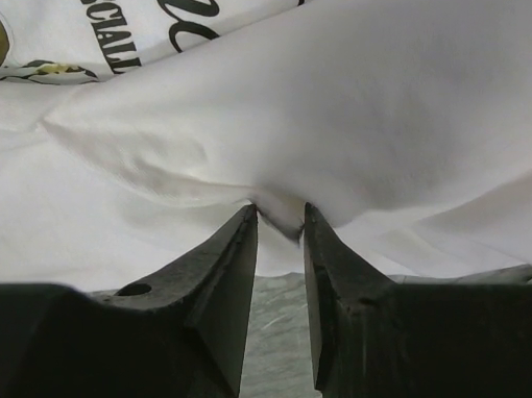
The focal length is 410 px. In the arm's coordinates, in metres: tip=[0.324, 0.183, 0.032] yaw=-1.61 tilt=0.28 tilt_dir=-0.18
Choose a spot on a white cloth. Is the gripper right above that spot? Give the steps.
White cloth: pixel (435, 102)
Spot straight below the gripper: (279, 197)
Offset right in the image ≈ 0.055 m
Offset up in the image ≈ 0.038 m
Image right, in the arm's axes = (cos(yaw), sin(yaw)) = (cos(-1.61), sin(-1.61)) = (-0.039, -0.999)
Image up, in the arm's axes = (-sin(yaw), cos(yaw)) = (0.999, -0.039)
Move = offset right × image right + offset up × image up = 0.055 × (-0.039, -0.999) + 0.038 × (0.999, -0.039) = (0.036, -0.056) m
Target = tip + move = (0.324, 0.183) + (0.036, -0.056) = (0.360, 0.127) m
Distance to move = √(0.036² + (-0.056)²) = 0.067 m
Lined up (within 0.02 m)? 0.067 ≥ 0.02, so no
